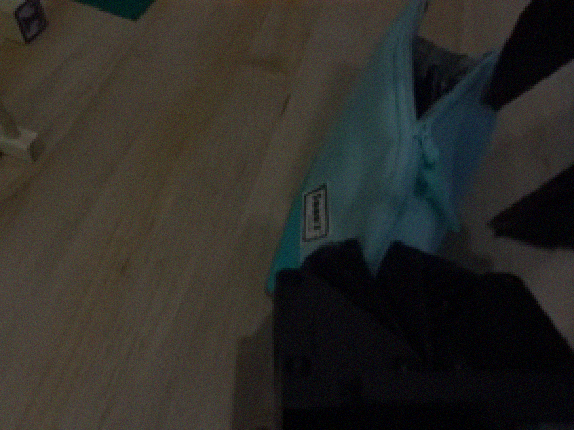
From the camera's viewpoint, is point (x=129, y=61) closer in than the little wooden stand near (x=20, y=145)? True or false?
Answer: false
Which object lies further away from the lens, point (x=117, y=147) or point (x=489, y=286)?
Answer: point (x=117, y=147)
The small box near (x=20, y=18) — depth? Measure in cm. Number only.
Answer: 32.4
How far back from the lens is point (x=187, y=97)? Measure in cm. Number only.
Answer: 33.4
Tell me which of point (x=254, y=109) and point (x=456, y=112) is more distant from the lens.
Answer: point (x=254, y=109)
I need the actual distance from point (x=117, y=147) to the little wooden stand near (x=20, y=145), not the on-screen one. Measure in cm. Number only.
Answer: 5.9
